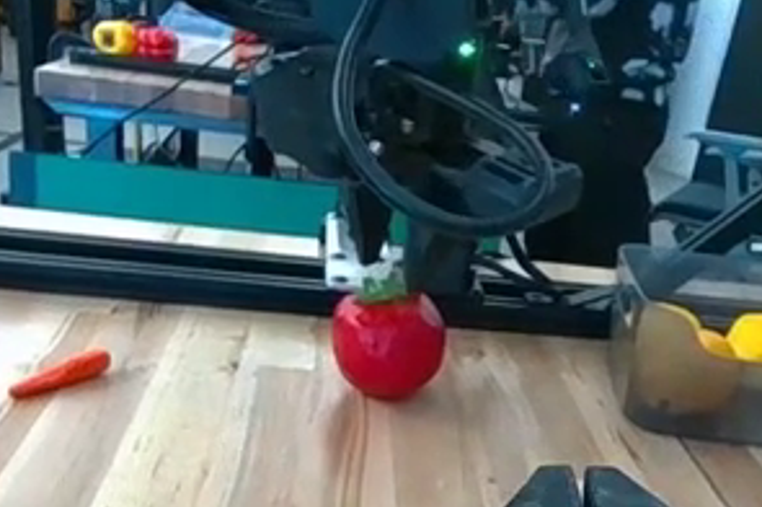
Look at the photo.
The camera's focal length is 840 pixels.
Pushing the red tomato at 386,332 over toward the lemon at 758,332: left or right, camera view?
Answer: right
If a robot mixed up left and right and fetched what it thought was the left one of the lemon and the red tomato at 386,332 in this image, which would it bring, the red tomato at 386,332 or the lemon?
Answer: the lemon
